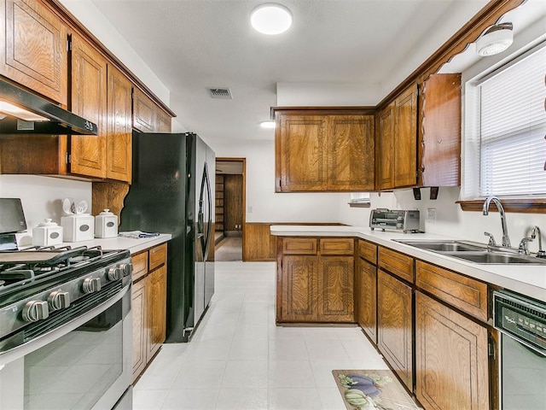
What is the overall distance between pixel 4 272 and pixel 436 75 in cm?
269

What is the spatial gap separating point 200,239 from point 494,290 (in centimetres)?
222

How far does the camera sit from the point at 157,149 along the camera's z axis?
2414 millimetres

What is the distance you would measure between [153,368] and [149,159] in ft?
5.28

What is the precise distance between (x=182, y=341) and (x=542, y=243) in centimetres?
255

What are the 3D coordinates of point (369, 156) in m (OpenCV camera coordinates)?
(1.07, -0.53, 3.15)

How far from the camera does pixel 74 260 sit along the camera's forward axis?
1252mm

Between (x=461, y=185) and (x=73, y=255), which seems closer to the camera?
(x=73, y=255)

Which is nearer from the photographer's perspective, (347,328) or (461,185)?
(461,185)

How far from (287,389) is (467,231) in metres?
1.64

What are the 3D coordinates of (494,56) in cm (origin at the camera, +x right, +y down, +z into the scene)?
(144, -96, 187)

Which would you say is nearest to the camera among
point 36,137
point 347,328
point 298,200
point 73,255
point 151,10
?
point 73,255

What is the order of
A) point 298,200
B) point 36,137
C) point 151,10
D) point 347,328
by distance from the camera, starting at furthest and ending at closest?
point 298,200 → point 347,328 → point 151,10 → point 36,137

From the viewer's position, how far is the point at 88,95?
70.5 inches

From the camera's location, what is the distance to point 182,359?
7.20 feet

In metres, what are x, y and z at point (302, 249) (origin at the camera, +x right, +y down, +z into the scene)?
(0.29, 0.44, 2.82)

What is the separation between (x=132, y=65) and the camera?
8.41ft

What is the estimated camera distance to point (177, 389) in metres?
1.83

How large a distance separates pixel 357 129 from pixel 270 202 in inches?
125

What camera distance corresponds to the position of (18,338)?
2.75 feet

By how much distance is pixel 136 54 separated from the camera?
2619mm

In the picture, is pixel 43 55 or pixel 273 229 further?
pixel 273 229

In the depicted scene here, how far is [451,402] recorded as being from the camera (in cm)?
134
